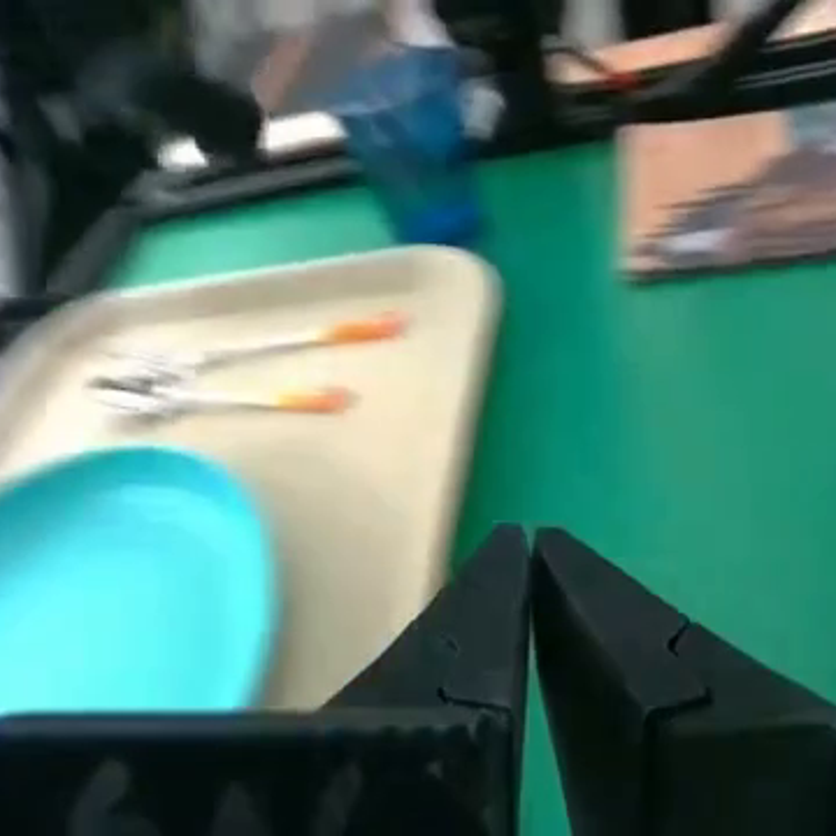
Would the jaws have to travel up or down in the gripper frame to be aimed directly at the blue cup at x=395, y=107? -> up
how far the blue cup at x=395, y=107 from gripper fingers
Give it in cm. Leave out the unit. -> 39.8
